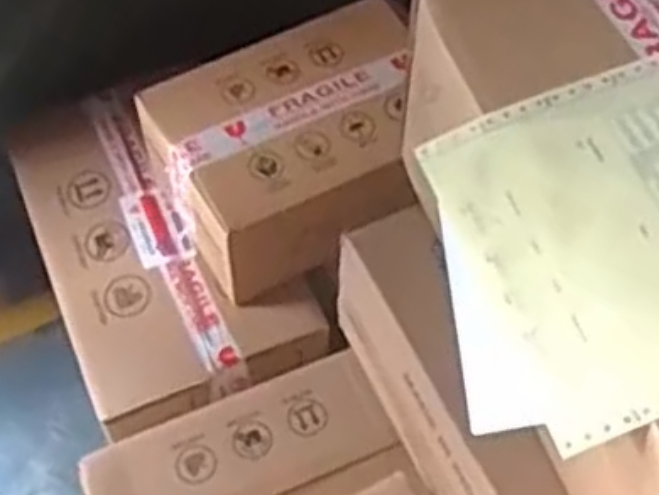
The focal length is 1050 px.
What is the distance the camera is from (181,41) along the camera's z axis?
149.4 cm

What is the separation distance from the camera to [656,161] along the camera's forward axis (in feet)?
2.32

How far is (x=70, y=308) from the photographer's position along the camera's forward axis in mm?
1359

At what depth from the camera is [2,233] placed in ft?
5.46

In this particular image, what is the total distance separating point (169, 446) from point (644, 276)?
1.999 ft

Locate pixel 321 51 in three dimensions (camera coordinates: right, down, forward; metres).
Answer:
(-0.010, -0.252, 1.347)

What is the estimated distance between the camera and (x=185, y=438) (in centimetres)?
112.0

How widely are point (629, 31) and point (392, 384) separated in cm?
36.8

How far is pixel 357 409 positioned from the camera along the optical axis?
114.2 cm

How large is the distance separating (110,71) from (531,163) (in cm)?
92.7

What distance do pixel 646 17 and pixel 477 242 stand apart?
0.733 feet

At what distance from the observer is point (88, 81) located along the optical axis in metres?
1.51

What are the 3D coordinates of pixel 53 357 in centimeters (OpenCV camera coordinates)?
(-44.2, 17.5, 168.6)

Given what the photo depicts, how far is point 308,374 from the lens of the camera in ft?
3.88

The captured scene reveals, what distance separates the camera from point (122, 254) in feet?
4.60

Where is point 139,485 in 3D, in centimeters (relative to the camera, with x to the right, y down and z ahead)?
(-19.7, 24.7, 109.5)

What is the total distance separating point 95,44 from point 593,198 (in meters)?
0.96

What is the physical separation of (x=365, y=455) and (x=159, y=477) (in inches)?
8.53
